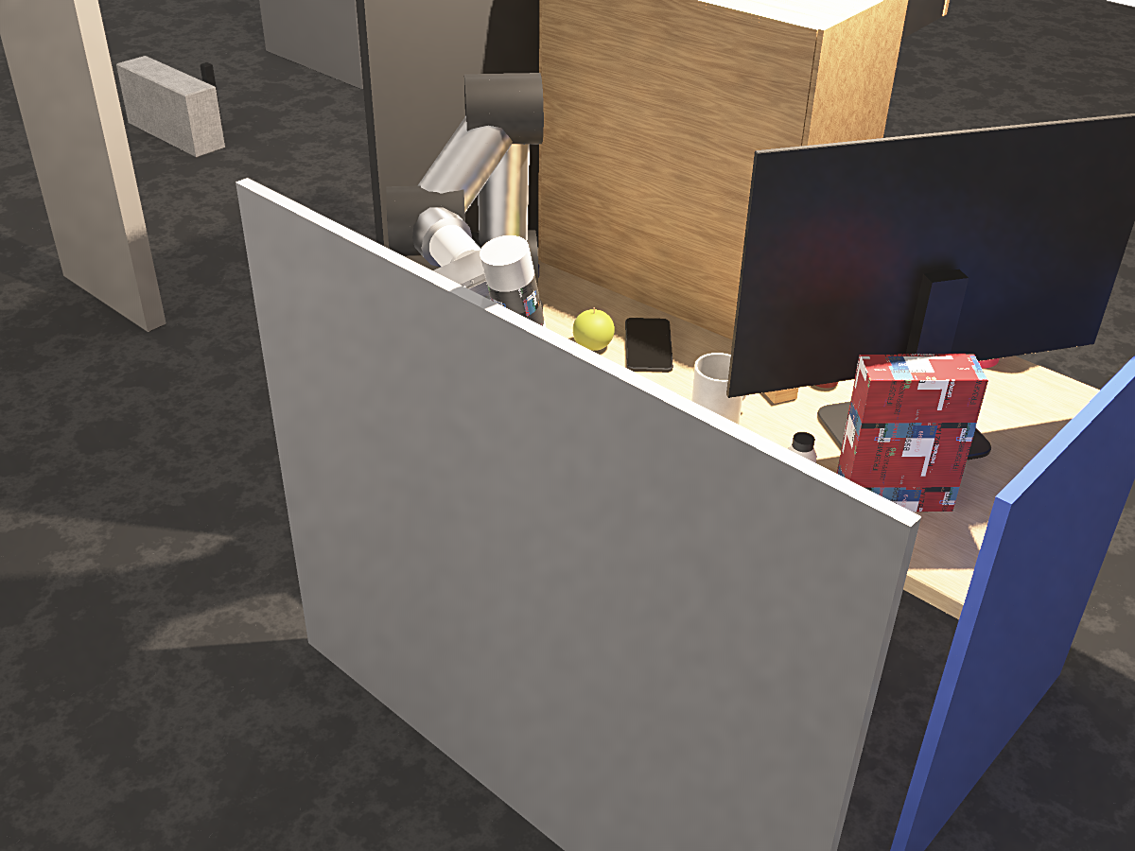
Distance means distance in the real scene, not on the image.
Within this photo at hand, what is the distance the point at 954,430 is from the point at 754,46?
62.2 centimetres

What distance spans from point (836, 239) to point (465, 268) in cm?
48.9

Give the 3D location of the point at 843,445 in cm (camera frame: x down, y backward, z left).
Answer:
(2.8, -166.3, -38.1)

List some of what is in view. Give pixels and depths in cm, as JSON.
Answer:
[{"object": "phone", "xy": [648, 345], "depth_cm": 198.2}, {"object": "box", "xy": [912, 426], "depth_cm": 157.7}]

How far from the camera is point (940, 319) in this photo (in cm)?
165.9

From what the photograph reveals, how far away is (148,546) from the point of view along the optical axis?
2.469 m

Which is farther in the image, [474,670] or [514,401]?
[474,670]

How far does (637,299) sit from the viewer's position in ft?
6.929

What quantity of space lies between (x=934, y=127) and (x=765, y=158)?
3140 mm

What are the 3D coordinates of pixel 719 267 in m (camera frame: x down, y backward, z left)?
(-0.258, -1.962, -0.248)

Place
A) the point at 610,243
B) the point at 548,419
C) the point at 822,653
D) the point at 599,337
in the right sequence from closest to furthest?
the point at 822,653
the point at 548,419
the point at 599,337
the point at 610,243

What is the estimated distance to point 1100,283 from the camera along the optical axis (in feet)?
5.696

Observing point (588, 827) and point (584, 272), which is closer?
point (588, 827)

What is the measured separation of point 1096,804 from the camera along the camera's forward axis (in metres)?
2.002

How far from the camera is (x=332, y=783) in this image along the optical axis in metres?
2.008

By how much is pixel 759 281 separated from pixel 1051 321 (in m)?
0.491

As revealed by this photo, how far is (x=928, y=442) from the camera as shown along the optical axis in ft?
5.225

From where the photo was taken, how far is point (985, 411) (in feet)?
6.108
